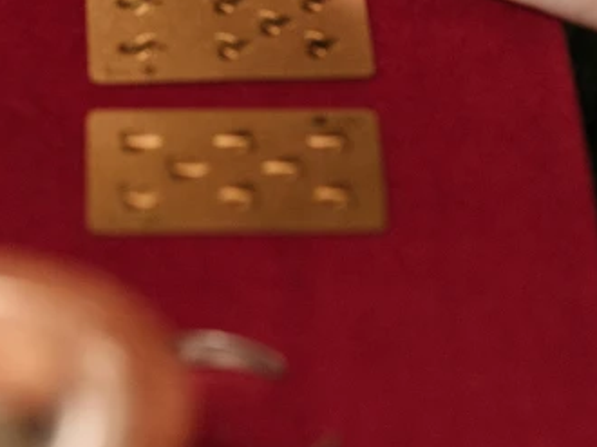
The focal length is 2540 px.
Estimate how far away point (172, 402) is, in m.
0.62
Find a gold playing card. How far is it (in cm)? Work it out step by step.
Pixel: (232, 171)
Endpoints: (87, 171), (380, 171)
Size in the image = 380 - 87 = 293 px
Physical size ≈ 8.9 cm
Depth = focal length * physical size / size in the image = 2540 * 8.9 / 293 = 77.2 cm
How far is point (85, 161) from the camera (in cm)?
77.6
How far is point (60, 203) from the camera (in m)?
0.77
